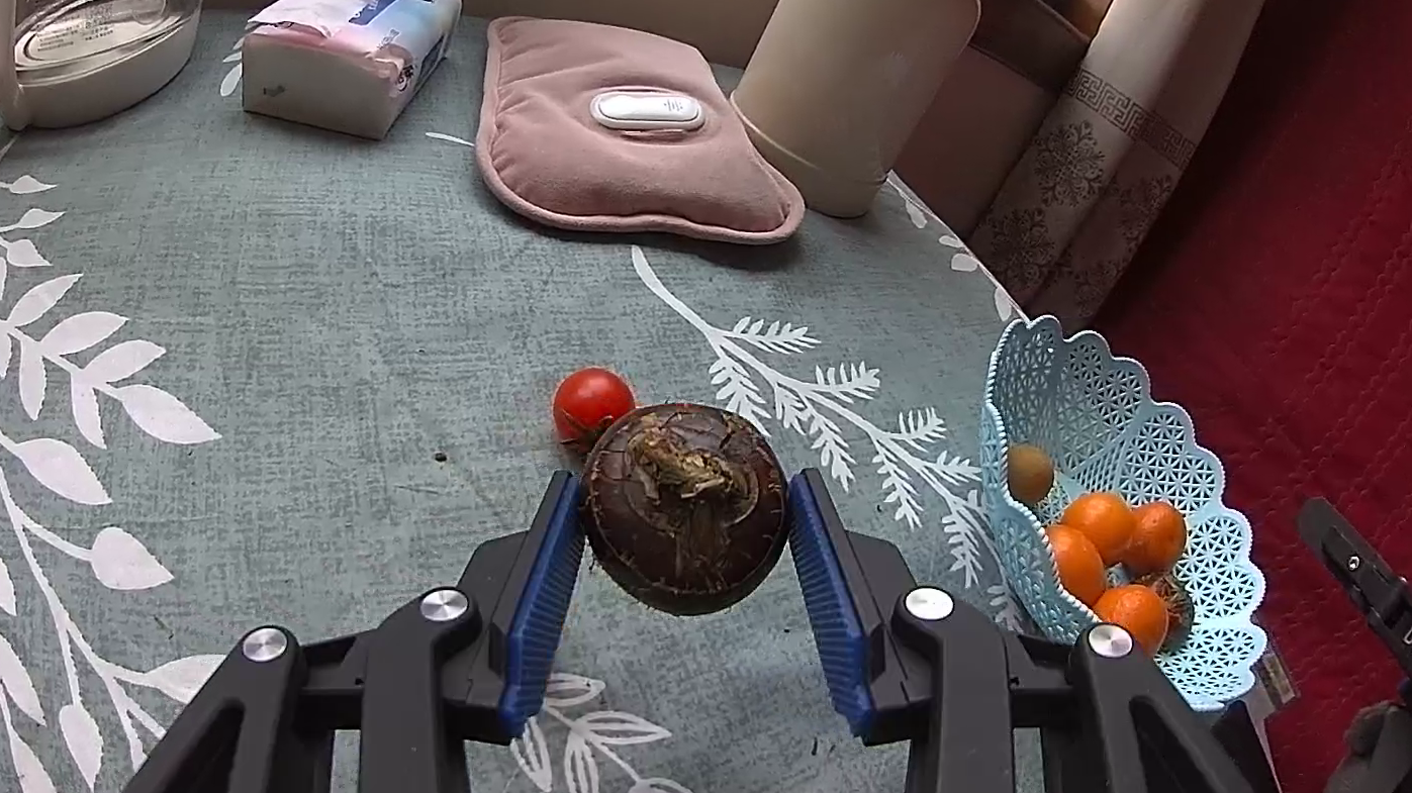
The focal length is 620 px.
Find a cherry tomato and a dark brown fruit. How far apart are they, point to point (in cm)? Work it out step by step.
Cherry tomato: pixel (593, 396), depth ≈ 19.5 cm
Dark brown fruit: pixel (683, 506), depth ≈ 10.7 cm
Offset in the image plane ≈ 3.0 cm
Depth offset = 19.5 − 10.7 = 8.8 cm
Distance = √(offset in the image plane² + depth offset²) = √(3.0² + 8.8²) = 9.3 cm
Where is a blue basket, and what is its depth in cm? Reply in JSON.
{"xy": [1076, 401], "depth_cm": 30.2}
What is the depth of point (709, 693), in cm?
15.6
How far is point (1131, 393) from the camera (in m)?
0.296
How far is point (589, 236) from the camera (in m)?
0.279
